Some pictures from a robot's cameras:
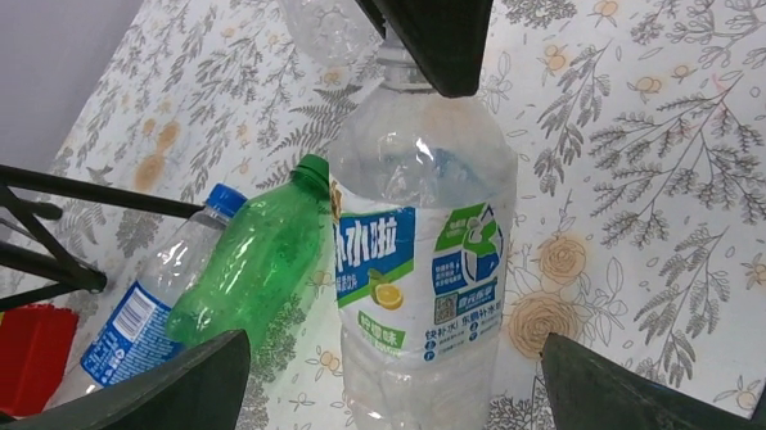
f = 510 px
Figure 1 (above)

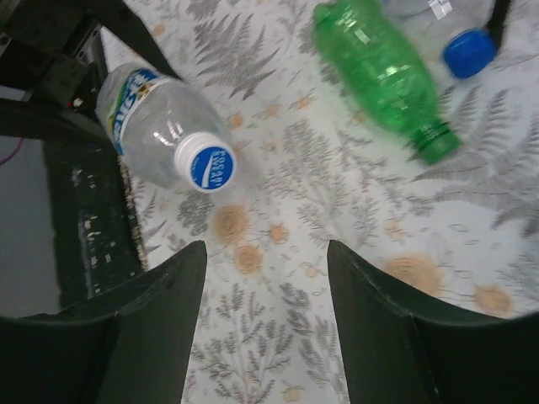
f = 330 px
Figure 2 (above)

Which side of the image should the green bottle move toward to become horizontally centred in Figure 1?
right
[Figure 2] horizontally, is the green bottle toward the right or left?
right
